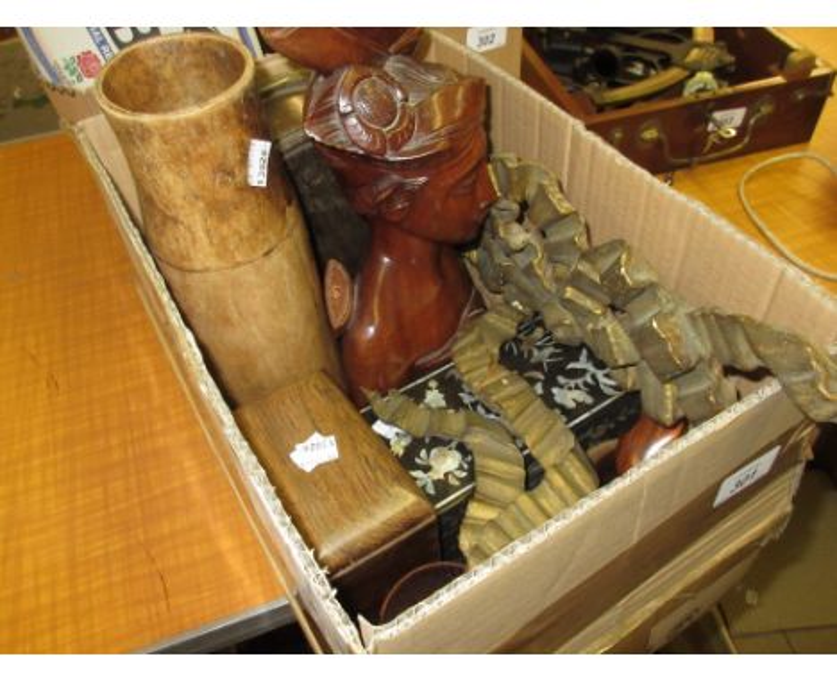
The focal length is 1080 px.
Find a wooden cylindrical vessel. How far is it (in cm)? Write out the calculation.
Location: (220, 210)
Endpoints: (156, 38), (281, 385)
Size in pixels = √((281 − 156)² + (385 − 38)²) = 369 px
Actual size ≈ 27.3 cm
Distance from the camera = focal length × actual size / size in pixels = 1080 × 27.3 / 369 = 79.9 cm
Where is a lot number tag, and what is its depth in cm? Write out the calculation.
Location: (746, 476)
Endpoints: (712, 505), (780, 447)
Size in pixels = √((780 − 712)² + (505 − 447)²) = 89 px
Actual size ≈ 6.7 cm
Distance from the camera = focal length × actual size / size in pixels = 1080 × 6.7 / 89 = 81.3 cm
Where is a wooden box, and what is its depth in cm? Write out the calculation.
Location: (342, 490)
Endpoints: (278, 390), (397, 580)
Size in pixels = √((397 − 278)² + (580 − 390)²) = 224 px
Actual size ≈ 16.3 cm
Distance from the camera = focal length × actual size / size in pixels = 1080 × 16.3 / 224 = 78.6 cm
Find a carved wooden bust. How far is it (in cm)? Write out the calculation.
Location: (405, 206)
Endpoints: (401, 56), (405, 381)
Size in pixels = √((405 − 401)² + (381 − 56)²) = 325 px
Actual size ≈ 24.7 cm
Distance from the camera = focal length × actual size / size in pixels = 1080 × 24.7 / 325 = 82.1 cm
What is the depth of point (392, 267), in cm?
90.1
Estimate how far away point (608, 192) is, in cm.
90.1
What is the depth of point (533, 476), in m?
0.854
